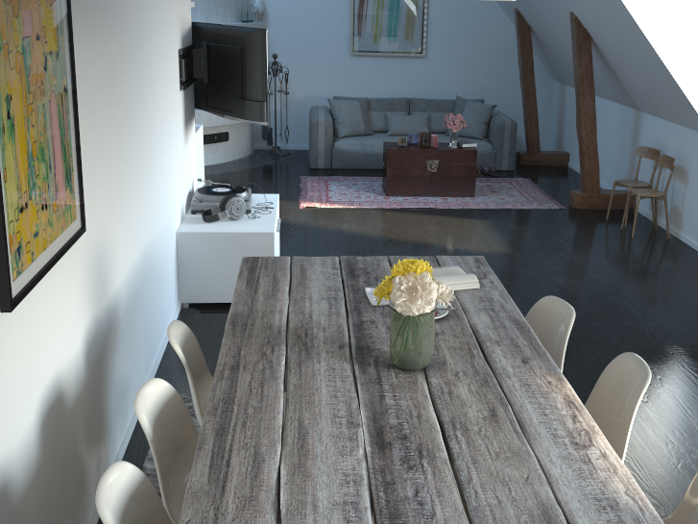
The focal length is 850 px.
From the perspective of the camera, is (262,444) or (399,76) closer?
(262,444)

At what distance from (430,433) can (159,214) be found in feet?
9.18

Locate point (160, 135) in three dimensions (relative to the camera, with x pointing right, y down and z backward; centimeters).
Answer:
(-104, -70, -479)

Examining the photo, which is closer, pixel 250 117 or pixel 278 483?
pixel 278 483

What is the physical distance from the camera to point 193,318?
17.5ft

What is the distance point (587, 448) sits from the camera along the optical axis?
2309mm

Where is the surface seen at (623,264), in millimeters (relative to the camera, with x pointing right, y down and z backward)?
(2143, 23, -6537)

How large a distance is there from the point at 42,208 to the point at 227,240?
2.83 meters

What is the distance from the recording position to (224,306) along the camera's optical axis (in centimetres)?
556

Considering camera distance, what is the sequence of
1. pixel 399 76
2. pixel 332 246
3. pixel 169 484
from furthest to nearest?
pixel 399 76 → pixel 332 246 → pixel 169 484

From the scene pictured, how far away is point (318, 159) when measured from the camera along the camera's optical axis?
9860 mm

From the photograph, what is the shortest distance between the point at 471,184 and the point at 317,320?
5.71 metres

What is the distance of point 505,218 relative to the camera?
25.8 feet

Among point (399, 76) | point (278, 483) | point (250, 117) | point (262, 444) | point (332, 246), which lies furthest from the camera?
point (399, 76)

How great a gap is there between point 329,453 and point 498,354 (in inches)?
34.2

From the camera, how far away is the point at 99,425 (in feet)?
11.1

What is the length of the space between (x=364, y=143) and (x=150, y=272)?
5.75 meters

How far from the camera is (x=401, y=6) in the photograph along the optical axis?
1060cm

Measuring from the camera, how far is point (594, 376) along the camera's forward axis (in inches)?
181

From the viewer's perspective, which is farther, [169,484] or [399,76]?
[399,76]

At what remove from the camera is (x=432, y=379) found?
2717 millimetres

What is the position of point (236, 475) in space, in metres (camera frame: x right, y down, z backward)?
(-0.28, 0.54, -2.18)

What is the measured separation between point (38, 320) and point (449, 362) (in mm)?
1297
